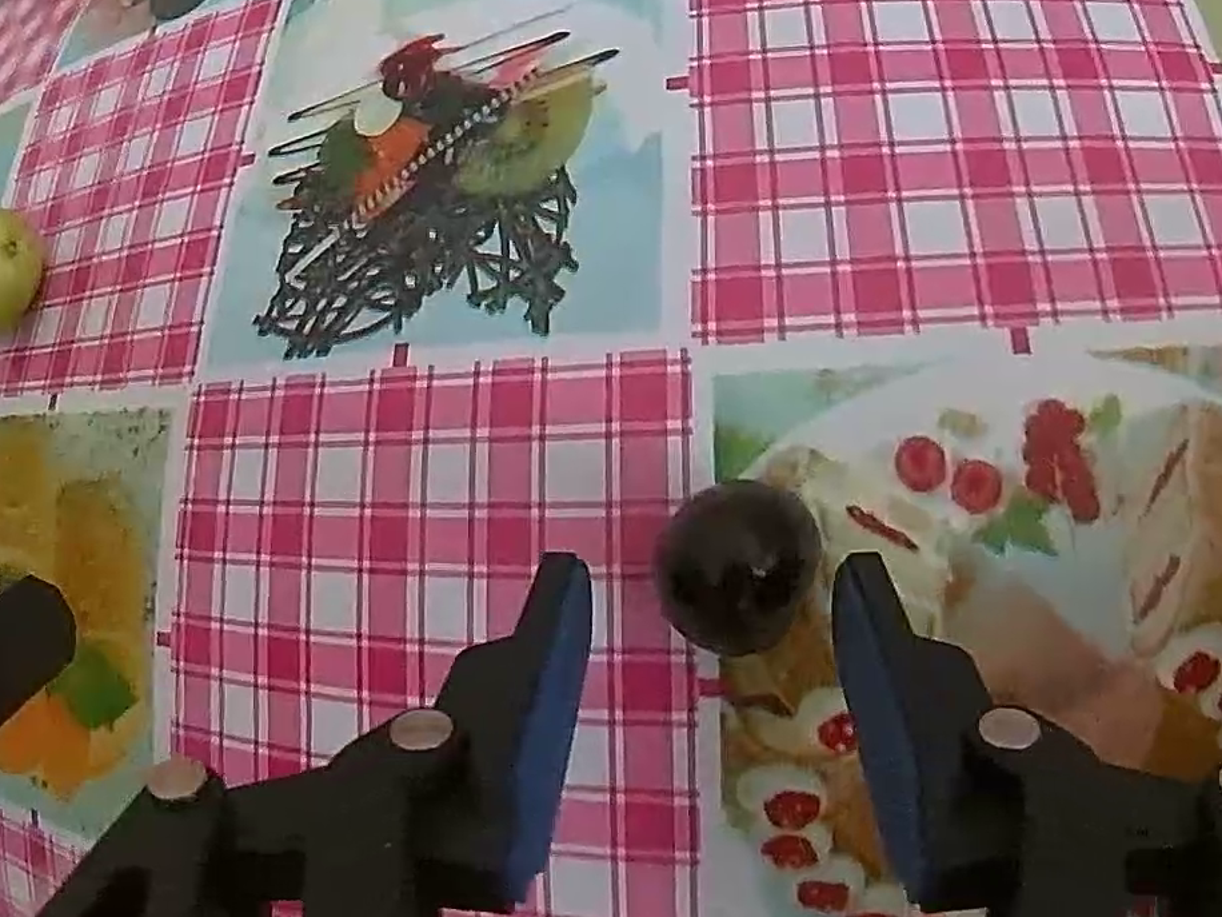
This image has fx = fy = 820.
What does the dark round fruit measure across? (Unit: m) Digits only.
0.024

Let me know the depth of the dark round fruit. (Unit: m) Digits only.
0.116

